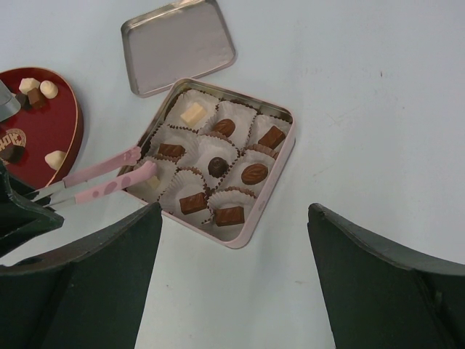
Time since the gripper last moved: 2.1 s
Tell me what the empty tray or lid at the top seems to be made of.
It seems to be made of thin, silvery grey metal.

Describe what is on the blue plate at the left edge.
The plate is red, with chocolates on it.

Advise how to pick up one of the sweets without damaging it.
Grip it lightly by its sides and lift it slowly so that it doesn't get crushed.

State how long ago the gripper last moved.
2.1 s

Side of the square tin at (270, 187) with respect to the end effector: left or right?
right

